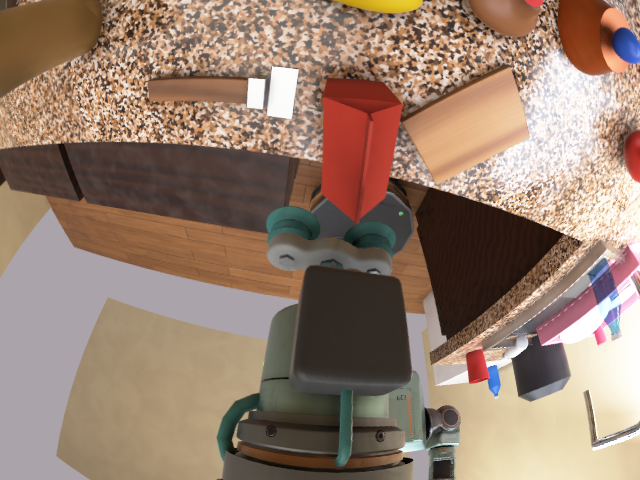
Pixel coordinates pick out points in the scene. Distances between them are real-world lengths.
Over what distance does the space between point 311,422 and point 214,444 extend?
327.1 centimetres

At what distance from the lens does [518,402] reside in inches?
43.80

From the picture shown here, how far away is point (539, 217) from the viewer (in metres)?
0.326

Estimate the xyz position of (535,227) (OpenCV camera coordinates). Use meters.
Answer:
(0.648, -0.038, 0.573)

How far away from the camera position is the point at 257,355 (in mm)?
2973

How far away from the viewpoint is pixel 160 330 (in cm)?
286.2

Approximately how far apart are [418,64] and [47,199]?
322.3 cm

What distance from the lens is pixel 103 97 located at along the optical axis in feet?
0.727

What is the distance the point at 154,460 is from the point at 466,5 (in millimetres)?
3794

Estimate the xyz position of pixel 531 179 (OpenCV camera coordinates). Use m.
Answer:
(0.315, -0.090, 0.280)

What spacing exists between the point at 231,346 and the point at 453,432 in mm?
2985

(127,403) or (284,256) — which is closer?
(284,256)

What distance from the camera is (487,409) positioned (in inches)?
53.90

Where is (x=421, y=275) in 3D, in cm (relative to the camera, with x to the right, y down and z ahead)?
(82.4, 28.8, 194.2)

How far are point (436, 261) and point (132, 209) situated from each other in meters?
1.253

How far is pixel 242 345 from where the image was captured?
302.3cm

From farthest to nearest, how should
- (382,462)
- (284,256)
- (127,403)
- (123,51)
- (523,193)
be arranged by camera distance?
(127,403), (523,193), (123,51), (284,256), (382,462)

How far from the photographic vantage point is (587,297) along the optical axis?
46.2 cm

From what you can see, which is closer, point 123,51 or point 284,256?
point 284,256

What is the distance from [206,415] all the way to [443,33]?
11.263ft

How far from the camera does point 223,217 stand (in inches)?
22.34

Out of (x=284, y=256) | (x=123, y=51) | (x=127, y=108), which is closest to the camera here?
(x=284, y=256)

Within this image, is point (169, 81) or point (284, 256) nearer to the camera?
point (284, 256)
